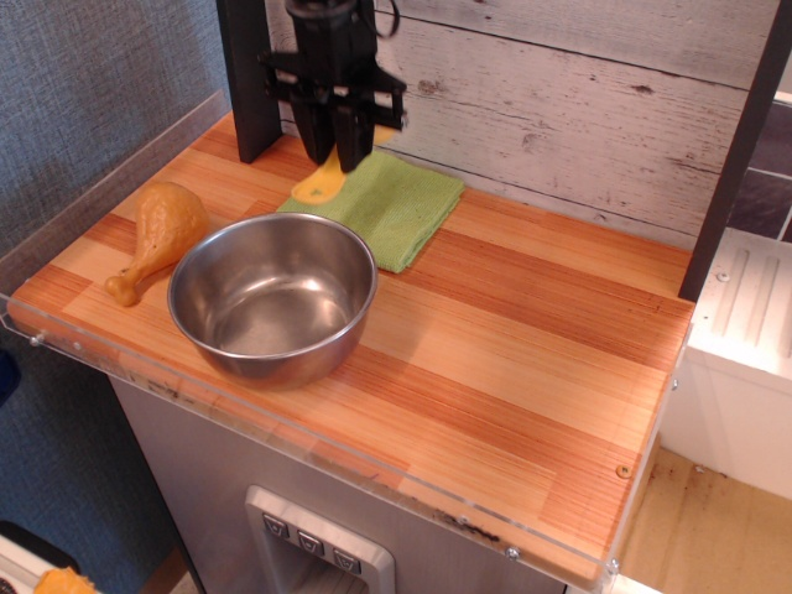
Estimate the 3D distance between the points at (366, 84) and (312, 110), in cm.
4.6
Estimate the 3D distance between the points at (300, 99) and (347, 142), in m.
0.04
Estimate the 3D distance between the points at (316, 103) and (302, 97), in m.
0.01
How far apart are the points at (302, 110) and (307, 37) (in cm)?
5.0
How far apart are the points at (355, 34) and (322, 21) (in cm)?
3.4
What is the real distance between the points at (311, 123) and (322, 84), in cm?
3.4
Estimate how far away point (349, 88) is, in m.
0.45
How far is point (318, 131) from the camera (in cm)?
49.1
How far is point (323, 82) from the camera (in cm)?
45.2
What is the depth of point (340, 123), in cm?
46.5
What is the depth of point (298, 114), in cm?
47.9
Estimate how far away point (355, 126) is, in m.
0.46
